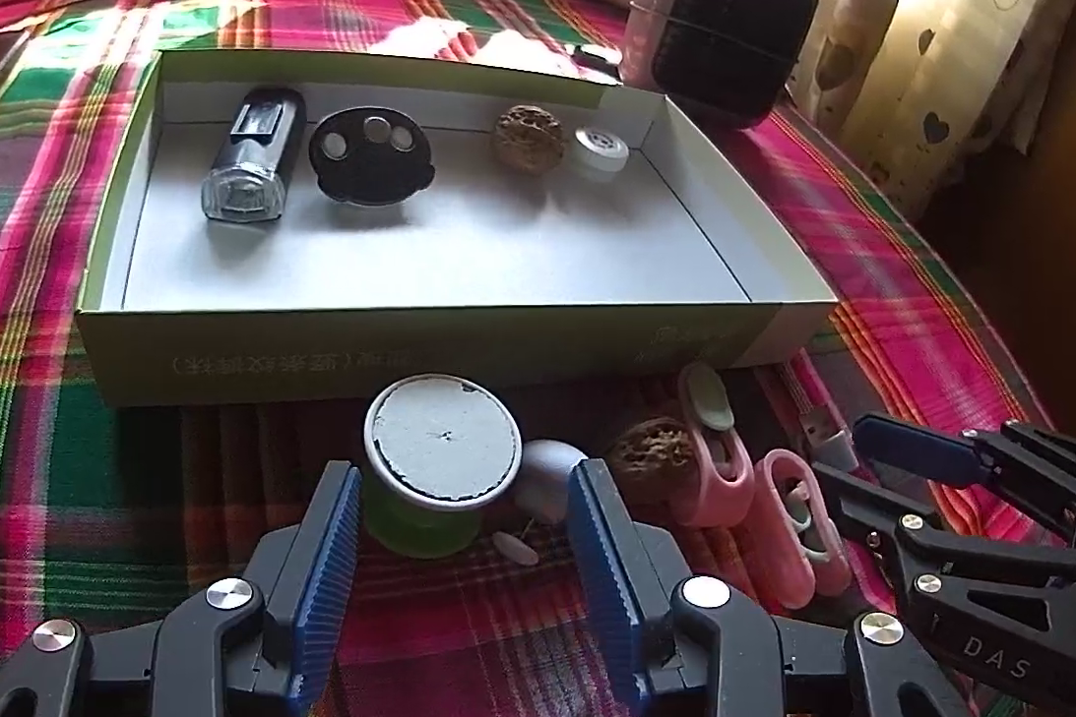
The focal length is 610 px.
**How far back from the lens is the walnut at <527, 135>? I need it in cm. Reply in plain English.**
24.1cm or so.

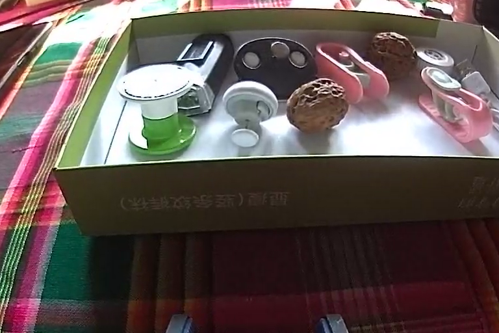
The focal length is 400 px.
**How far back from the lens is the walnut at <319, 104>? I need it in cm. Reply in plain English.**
17.4cm or so.

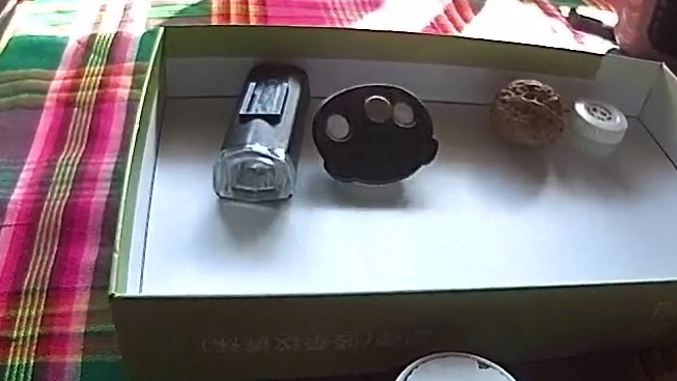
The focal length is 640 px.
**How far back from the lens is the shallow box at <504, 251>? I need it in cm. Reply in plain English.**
22.8cm or so.

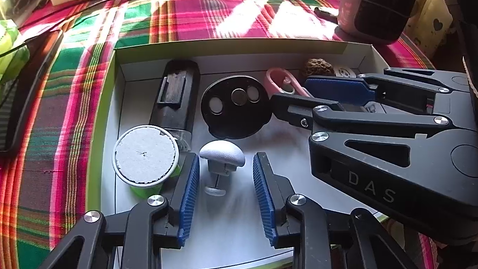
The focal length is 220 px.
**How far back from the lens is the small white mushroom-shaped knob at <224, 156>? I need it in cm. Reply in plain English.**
11.0cm or so.

